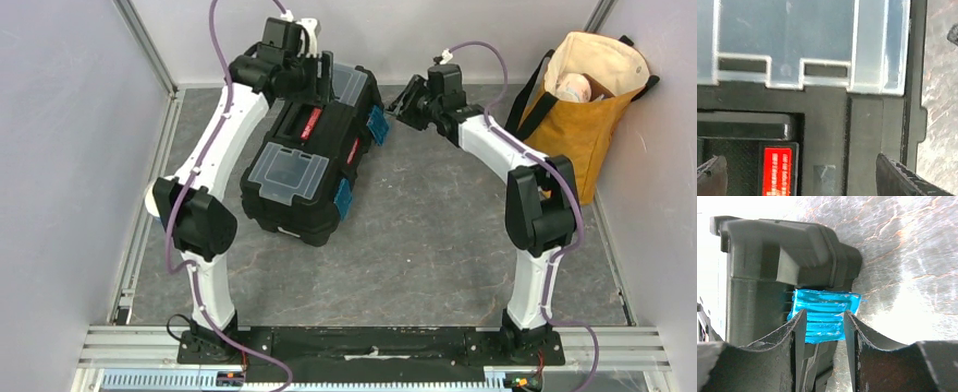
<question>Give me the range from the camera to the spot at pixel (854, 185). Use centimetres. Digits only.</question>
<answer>18.9</answer>
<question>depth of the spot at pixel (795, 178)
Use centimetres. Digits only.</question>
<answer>18.3</answer>
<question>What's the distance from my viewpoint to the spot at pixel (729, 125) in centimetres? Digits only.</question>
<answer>17.4</answer>
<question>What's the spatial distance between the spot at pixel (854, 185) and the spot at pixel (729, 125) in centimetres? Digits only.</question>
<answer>7.8</answer>
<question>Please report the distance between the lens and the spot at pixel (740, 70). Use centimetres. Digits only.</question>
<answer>17.6</answer>
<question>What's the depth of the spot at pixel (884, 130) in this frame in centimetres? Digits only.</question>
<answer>19.5</answer>
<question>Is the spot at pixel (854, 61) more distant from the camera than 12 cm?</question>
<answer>Yes.</answer>
